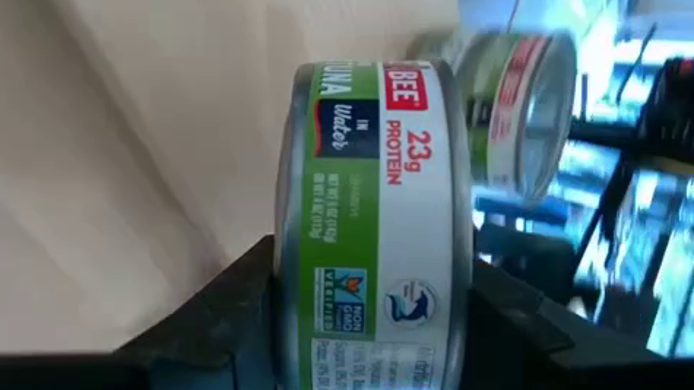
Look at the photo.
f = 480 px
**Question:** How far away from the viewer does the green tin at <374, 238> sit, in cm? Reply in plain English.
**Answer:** The camera sees the green tin at <374, 238> at a depth of 8.0 centimeters.

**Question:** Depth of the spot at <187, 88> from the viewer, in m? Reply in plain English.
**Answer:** In camera coordinates, the spot at <187, 88> has a depth of 0.147 meters.

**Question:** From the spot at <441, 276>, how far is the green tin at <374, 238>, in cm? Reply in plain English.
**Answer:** The distance separating the spot at <441, 276> and the green tin at <374, 238> is roughly 1.3 centimeters.

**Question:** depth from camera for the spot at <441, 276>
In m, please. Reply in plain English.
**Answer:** Relative to the camera, the spot at <441, 276> sits at a depth of 0.080 meters.

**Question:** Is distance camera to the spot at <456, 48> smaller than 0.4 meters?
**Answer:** yes

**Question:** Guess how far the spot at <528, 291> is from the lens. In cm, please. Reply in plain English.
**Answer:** The estimated depth of the spot at <528, 291> from the camera is 7.7 centimeters.

